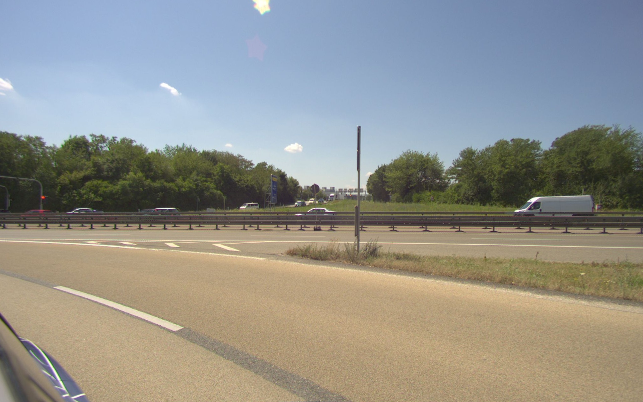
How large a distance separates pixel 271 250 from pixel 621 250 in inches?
432

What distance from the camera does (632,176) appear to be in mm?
51661

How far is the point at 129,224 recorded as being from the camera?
23.9 meters

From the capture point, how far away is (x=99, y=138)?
77.4 meters

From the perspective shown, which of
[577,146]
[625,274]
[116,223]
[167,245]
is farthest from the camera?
[577,146]

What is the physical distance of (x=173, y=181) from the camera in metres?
78.6

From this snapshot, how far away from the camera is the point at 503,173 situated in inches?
2431

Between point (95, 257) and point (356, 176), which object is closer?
point (356, 176)

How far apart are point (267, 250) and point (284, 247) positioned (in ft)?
2.71

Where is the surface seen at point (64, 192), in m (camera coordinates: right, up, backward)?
(-48.56, 1.44, -64.49)

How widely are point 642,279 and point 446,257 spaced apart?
134 inches

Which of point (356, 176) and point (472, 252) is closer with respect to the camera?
point (356, 176)

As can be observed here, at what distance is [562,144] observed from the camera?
61.5 metres

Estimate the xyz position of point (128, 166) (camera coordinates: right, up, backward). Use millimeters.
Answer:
(-40845, 6935, -72710)

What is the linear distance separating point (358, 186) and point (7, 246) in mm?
13444

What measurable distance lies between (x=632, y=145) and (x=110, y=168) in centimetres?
9331

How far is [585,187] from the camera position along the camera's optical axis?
5531 centimetres

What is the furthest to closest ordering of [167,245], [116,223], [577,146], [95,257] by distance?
[577,146]
[116,223]
[167,245]
[95,257]

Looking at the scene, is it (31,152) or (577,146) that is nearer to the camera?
(577,146)

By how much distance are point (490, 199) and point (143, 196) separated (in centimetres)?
7048

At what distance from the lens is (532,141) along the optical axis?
220ft

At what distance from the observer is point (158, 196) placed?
70261mm

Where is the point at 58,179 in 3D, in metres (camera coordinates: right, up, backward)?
(-50.37, 3.91, -65.31)
